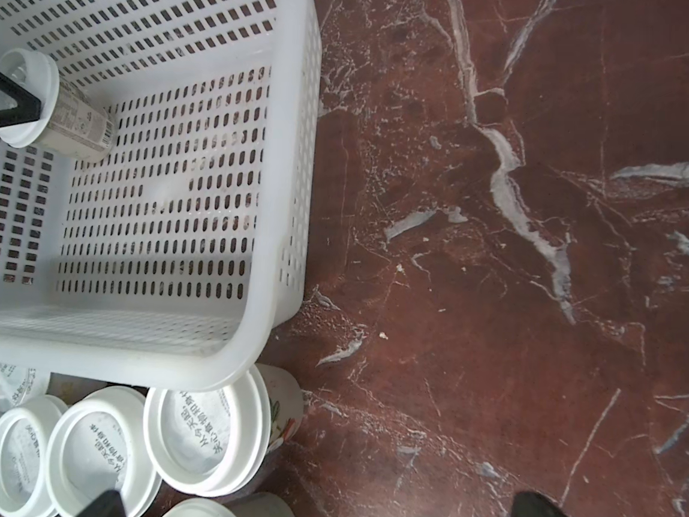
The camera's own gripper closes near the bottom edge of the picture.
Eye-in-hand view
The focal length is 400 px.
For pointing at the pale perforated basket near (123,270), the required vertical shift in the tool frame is down.
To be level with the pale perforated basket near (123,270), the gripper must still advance 9.8 in.
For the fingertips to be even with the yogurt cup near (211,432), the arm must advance 3.8 in.
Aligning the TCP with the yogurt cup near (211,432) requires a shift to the left.
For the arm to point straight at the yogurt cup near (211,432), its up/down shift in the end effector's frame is 2.9 in down.
